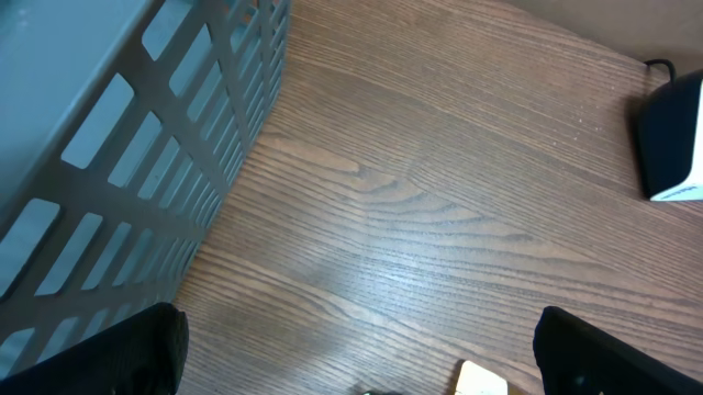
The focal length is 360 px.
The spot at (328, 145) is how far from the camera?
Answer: 35 cm.
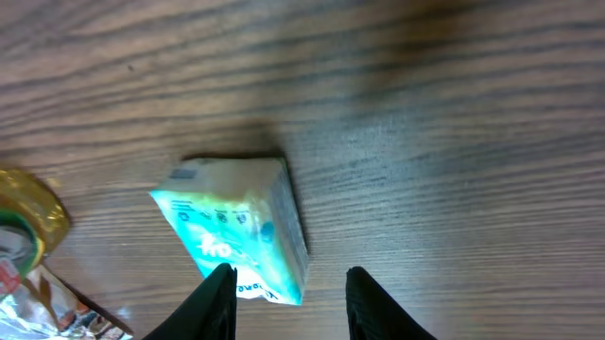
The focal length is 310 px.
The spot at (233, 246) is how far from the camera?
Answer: 12 cm.
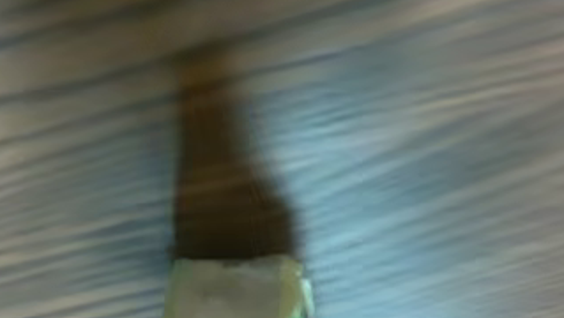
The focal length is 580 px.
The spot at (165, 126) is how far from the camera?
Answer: 11 cm.
